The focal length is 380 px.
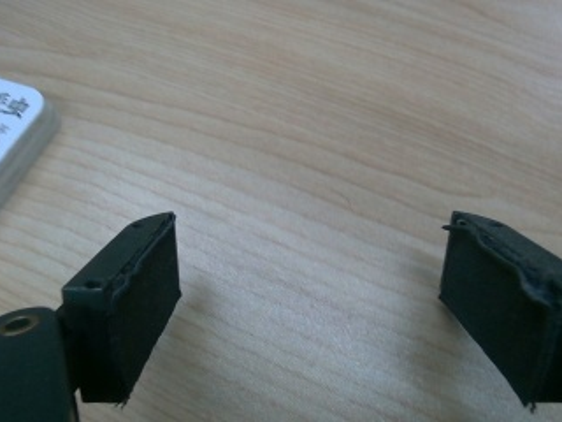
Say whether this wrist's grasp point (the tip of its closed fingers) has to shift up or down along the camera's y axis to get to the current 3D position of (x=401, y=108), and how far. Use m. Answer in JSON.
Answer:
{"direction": "up", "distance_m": 0.043}

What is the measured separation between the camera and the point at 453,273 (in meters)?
0.086

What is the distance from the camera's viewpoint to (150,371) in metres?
0.100

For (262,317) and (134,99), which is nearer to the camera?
(262,317)

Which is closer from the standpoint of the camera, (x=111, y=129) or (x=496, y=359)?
(x=496, y=359)

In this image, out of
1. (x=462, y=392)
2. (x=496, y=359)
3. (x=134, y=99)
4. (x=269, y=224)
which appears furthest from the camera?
(x=134, y=99)

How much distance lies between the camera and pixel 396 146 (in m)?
0.130

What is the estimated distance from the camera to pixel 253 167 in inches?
5.04

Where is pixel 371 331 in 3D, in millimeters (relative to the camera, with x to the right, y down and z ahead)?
(24, 32, 103)

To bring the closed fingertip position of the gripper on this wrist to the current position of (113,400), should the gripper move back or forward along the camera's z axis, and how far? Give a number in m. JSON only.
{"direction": "back", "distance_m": 0.047}

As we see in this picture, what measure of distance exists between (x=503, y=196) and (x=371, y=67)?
67mm

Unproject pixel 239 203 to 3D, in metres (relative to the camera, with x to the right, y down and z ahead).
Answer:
(-0.013, -0.003, 0.122)

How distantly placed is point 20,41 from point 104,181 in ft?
0.290

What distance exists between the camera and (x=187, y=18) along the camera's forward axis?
164 mm

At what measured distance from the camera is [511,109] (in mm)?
135

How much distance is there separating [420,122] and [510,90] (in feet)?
0.123

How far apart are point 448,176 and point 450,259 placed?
1.81 inches

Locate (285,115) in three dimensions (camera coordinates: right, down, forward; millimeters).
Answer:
(2, -35, 138)

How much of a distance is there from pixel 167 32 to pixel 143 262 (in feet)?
0.409

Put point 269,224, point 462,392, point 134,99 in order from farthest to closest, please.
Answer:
1. point 134,99
2. point 269,224
3. point 462,392

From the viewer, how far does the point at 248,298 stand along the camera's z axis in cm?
10.8

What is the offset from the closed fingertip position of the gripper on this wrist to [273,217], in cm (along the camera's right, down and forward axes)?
(-1.1, -0.5, 0.7)

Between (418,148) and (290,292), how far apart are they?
66 millimetres

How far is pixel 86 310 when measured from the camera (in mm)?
61

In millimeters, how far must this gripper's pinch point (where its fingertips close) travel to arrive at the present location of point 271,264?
14

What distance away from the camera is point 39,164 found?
13.2 centimetres
